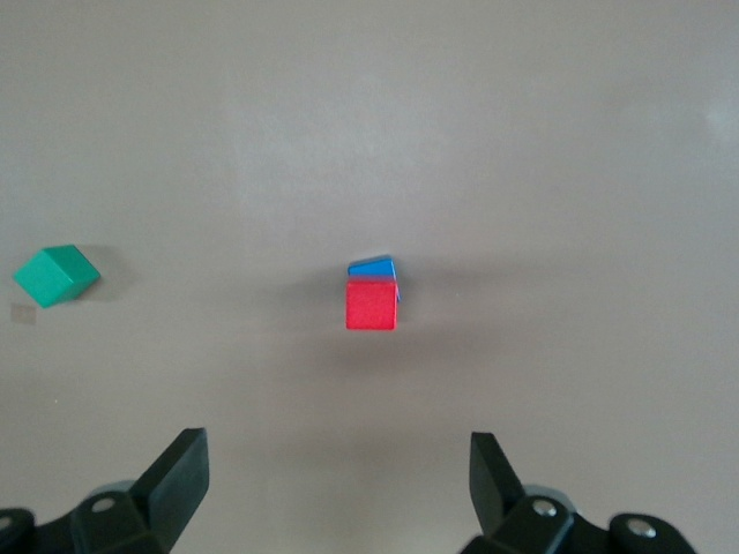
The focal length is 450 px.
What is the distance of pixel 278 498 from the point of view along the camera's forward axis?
0.586 meters

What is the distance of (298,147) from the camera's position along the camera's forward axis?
0.509 m

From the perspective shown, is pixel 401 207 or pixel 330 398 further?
pixel 330 398

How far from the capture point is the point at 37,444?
0.571 m

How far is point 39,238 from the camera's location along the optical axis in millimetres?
525

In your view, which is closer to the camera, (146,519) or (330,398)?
(146,519)

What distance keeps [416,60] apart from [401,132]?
7.9 cm

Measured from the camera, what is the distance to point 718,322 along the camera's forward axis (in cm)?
54.7

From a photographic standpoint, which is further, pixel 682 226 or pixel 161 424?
pixel 161 424

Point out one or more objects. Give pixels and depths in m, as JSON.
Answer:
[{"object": "green cube", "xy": [57, 276], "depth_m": 0.482}]

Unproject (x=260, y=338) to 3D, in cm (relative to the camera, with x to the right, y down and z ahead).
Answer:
(-13.7, 7.3, 54.8)

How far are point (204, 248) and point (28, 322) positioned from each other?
9.51 inches

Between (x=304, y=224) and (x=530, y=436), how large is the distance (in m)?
0.392

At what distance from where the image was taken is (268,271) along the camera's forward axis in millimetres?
534

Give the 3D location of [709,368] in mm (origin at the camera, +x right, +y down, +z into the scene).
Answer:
(425, 113, 558)

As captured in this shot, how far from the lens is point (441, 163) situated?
51.2cm

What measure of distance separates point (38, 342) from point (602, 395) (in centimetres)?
70.8

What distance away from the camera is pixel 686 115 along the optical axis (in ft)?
1.657
